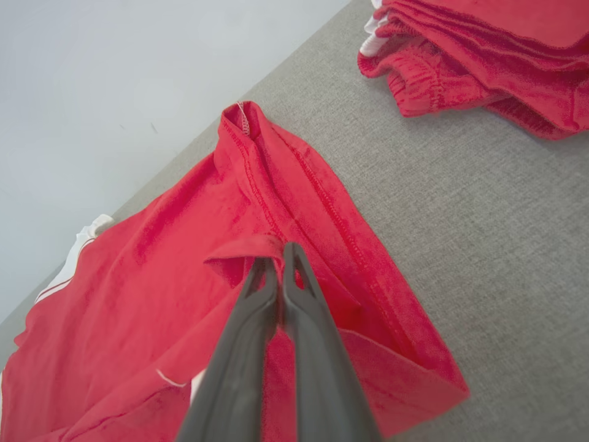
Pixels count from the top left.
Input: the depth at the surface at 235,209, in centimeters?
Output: About 23.7 cm
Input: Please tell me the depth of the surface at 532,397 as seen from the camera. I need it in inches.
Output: About 4.0 in
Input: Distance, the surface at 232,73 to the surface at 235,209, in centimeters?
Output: About 35.7 cm
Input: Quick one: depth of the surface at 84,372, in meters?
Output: About 0.236 m
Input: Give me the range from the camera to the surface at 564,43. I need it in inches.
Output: About 4.5 in
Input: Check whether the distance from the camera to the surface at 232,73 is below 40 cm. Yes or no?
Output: No
